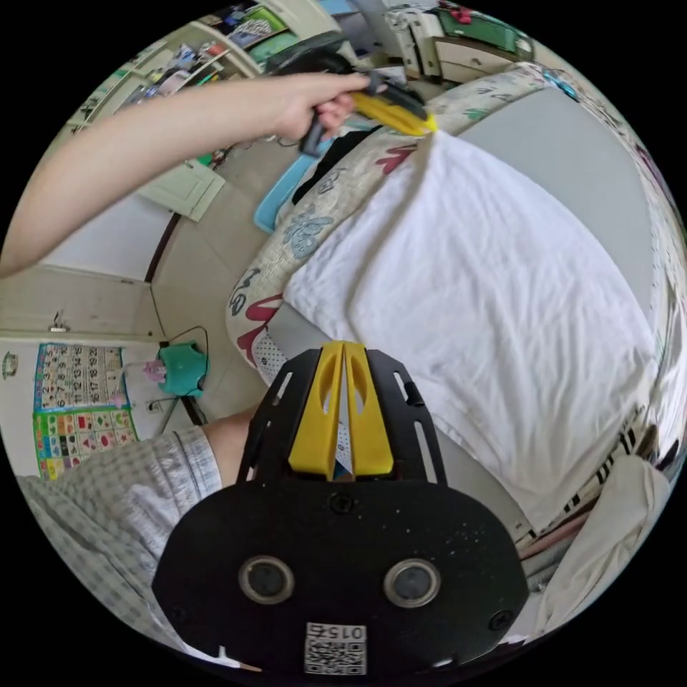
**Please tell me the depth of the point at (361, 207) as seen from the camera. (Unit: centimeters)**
22.4

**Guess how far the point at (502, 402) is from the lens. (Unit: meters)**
0.160

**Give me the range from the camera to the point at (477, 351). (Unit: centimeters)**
17.0

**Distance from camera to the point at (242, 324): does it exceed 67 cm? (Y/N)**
N.

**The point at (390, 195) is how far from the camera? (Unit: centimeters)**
19.8

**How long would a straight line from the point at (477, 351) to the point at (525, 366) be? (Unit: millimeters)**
58

